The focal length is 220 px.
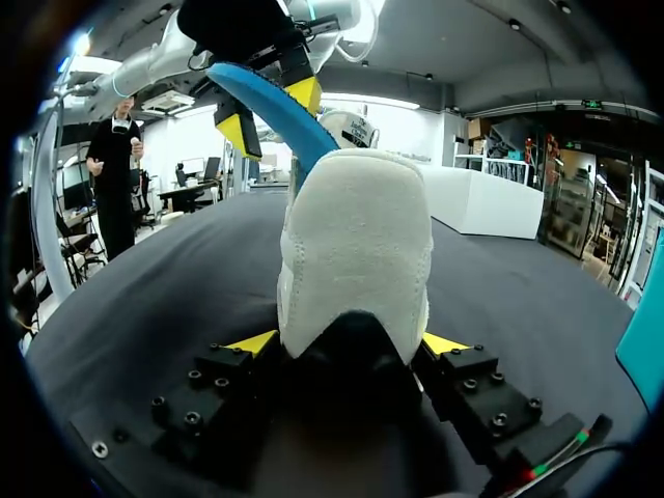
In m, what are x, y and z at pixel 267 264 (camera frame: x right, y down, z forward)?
(-0.095, 0.010, 0.245)

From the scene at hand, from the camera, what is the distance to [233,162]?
1.785 m

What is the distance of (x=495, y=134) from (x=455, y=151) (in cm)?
157.3

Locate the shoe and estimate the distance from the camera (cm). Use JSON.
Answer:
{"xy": [358, 250], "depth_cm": 7.2}

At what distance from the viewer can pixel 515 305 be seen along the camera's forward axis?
18.3 centimetres

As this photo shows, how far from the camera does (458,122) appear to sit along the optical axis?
404.9 centimetres

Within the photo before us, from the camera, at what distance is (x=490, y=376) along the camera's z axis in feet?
0.207

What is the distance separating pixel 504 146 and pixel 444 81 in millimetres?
2571

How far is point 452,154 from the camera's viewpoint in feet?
14.102

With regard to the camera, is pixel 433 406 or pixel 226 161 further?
pixel 226 161

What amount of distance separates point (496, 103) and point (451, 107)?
4.381 feet

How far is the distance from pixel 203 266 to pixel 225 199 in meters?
0.589

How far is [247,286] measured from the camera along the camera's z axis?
0.196 metres

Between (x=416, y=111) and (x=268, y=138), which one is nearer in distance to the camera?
(x=268, y=138)

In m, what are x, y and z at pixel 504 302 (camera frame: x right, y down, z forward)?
(0.172, 0.052, 0.190)

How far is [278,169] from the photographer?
4.244 metres

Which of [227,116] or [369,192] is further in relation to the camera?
[227,116]

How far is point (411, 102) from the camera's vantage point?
394.3cm
